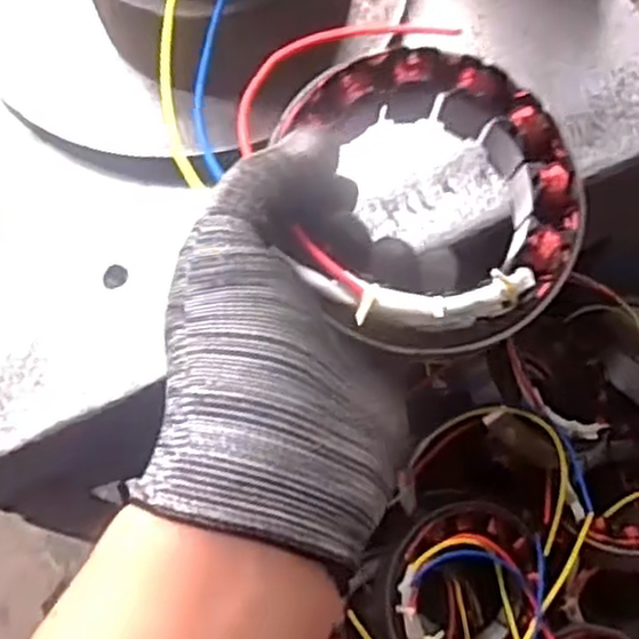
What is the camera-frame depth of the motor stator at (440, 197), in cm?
31.5
